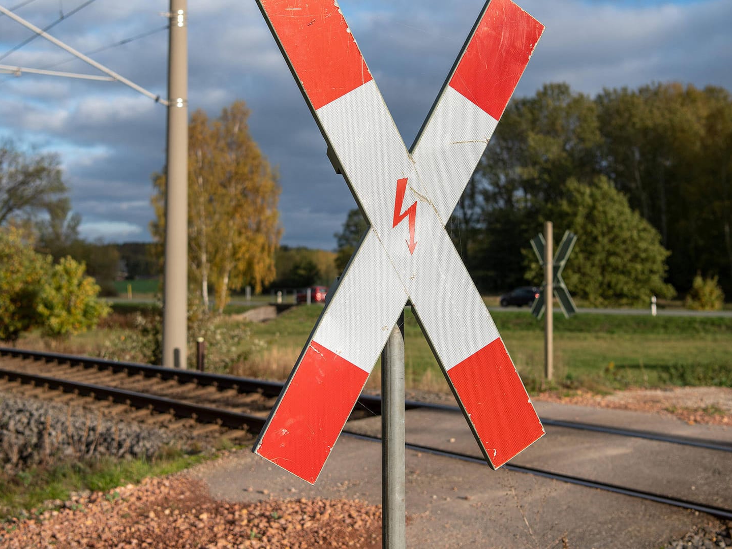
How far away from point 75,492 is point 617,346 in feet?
66.3

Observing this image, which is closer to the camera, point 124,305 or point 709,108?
point 124,305

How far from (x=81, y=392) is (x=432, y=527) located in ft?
24.4

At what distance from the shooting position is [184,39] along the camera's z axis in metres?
11.7

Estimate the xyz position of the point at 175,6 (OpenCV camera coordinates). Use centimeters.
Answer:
(-325, -456, 1151)

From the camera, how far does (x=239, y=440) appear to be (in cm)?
696

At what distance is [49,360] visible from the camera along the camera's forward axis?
13.9 metres

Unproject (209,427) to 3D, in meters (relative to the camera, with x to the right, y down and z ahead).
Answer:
(-1.74, 1.70, 7.52)

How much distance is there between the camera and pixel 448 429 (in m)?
7.12

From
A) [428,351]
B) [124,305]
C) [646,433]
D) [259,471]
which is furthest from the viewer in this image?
[124,305]

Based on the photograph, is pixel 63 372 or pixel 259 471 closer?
pixel 259 471

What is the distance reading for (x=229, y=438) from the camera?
276 inches

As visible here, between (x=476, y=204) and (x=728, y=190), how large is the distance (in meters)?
17.7

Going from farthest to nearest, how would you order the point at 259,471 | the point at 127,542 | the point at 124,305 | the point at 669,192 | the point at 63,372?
the point at 669,192 > the point at 124,305 > the point at 63,372 > the point at 259,471 > the point at 127,542

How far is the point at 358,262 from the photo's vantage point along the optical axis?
176 cm

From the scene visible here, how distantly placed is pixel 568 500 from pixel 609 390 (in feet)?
20.4

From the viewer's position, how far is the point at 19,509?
474 centimetres

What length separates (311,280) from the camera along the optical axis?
5449 cm

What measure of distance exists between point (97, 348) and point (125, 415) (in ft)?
29.3

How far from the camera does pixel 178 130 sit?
38.6ft

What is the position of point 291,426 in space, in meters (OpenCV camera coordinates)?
(-0.18, 0.37, 1.64)

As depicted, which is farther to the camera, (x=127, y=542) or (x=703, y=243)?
(x=703, y=243)

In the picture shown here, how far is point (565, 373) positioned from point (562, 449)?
593 cm
